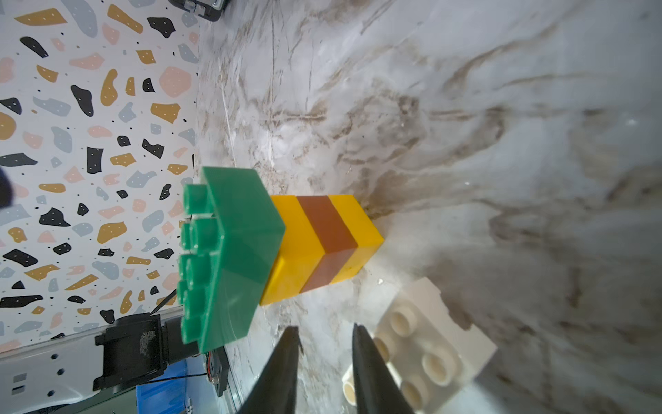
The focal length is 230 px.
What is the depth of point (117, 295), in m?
0.612
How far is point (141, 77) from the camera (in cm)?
47.2
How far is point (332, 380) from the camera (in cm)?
15.3
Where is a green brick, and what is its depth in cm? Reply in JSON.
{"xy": [233, 233], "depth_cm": 6.2}
